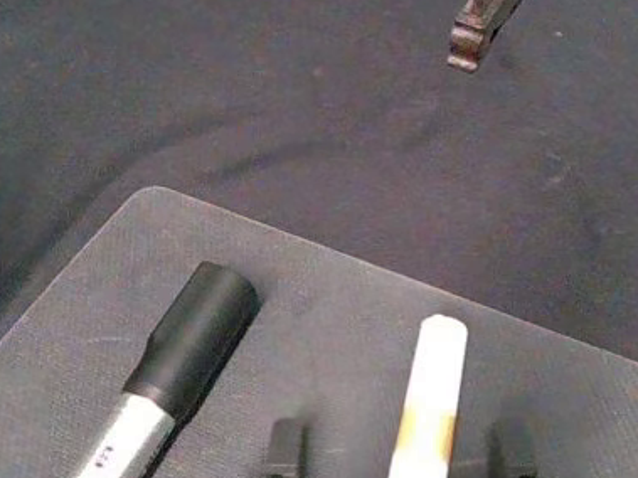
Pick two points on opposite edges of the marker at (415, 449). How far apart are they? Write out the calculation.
True span ≈ 1.5 cm
Opposite edges: (395, 445), (451, 456)
Apparent span = √((451 − 395)² + (456 − 445)²) = 57 px
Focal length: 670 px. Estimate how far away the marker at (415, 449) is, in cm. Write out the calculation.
Distance = focal length × true span ÷ apparent span = 670 × 1.5 ÷ 57 = 17.6 cm
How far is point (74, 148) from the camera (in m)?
0.259
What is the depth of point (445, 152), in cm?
25.8
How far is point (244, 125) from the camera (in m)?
0.267
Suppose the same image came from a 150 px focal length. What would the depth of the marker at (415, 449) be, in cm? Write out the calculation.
Distance = focal length × true span ÷ apparent span = 150 × 1.5 ÷ 57 = 3.9 cm
